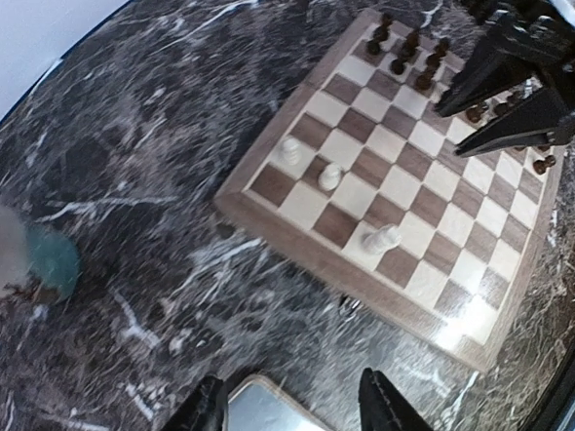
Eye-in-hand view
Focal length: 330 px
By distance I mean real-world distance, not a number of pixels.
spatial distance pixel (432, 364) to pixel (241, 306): 18.1 centimetres
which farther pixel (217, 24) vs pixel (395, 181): pixel (217, 24)
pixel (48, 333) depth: 26.5 centimetres
